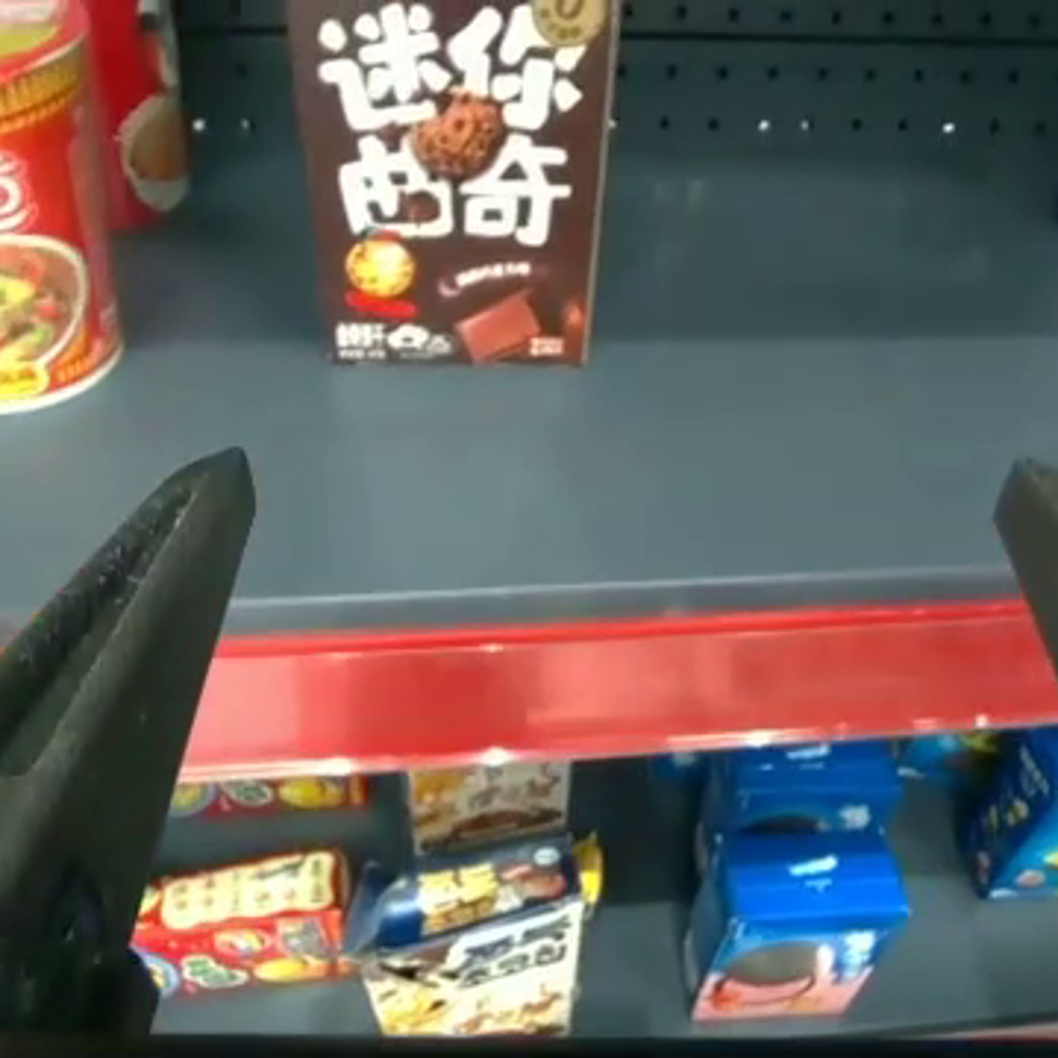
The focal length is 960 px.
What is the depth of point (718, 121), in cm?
46.0
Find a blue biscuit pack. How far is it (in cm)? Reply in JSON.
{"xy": [800, 909], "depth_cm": 49.7}
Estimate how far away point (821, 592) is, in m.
0.256
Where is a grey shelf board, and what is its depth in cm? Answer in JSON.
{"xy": [874, 336], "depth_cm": 34.5}
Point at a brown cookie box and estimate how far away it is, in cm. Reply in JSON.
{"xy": [454, 89], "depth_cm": 26.2}
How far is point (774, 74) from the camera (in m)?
0.451
